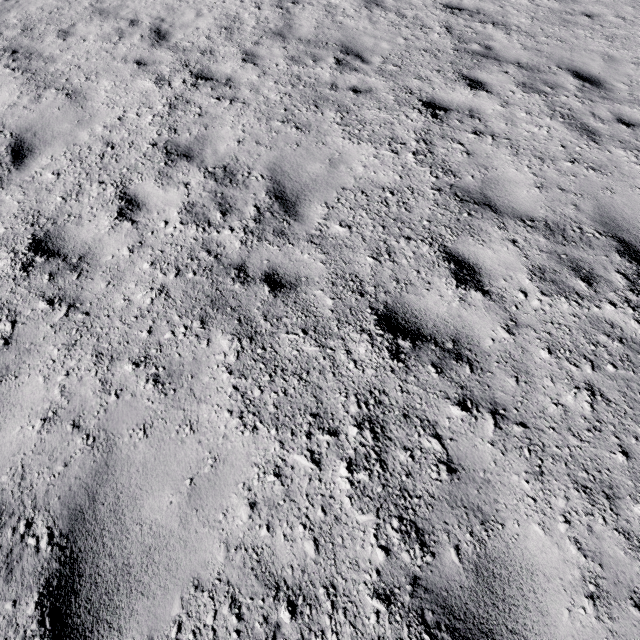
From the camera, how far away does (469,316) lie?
10.3ft

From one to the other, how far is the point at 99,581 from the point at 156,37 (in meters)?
8.91

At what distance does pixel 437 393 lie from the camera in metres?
2.72

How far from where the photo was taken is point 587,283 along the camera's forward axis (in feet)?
10.9

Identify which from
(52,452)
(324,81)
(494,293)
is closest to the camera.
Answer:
(52,452)

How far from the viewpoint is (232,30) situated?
6656mm

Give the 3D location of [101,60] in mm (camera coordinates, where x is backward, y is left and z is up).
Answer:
(-6074, 4148, 4926)

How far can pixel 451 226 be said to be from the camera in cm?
378

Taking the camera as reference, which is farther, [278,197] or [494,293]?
[278,197]

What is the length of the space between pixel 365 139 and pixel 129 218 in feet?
11.2

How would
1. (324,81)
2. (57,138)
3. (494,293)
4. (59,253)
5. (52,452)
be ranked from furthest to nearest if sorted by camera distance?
(324,81) > (57,138) > (59,253) > (494,293) > (52,452)

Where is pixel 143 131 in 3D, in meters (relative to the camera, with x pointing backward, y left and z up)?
(-4.91, 2.71, 2.89)

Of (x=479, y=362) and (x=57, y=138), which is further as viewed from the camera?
(x=57, y=138)

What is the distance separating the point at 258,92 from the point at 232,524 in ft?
20.2

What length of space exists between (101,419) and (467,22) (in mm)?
9524

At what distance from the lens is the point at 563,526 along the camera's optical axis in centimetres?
220

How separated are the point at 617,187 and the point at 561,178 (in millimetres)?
656

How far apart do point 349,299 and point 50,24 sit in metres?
9.37

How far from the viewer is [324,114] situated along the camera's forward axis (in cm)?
505

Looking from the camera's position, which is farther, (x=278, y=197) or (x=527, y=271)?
(x=278, y=197)

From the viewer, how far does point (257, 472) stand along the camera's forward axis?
241 cm

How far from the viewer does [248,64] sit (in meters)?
5.90

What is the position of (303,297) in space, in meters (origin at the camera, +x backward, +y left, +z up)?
(-3.29, 0.17, 0.23)
